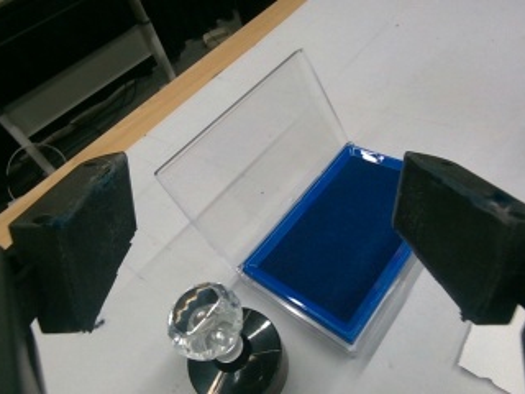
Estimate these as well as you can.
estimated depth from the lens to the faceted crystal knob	15 cm
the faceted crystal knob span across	3 cm
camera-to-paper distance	18 cm
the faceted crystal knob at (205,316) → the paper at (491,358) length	14 cm
